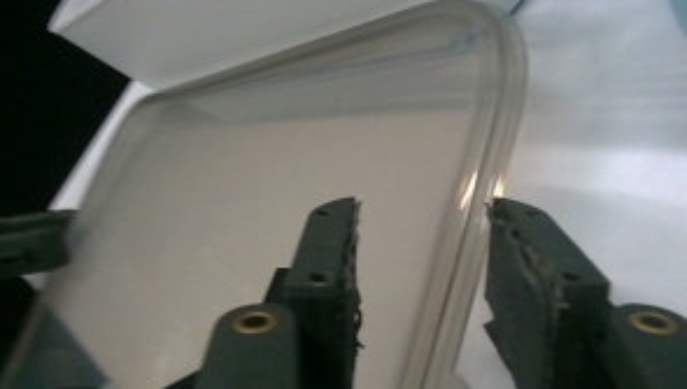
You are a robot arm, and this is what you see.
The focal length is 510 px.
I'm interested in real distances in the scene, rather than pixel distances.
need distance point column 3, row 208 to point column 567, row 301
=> ~19.4 in
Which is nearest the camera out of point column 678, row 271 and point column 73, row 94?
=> point column 678, row 271
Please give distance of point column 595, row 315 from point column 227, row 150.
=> ~8.8 in
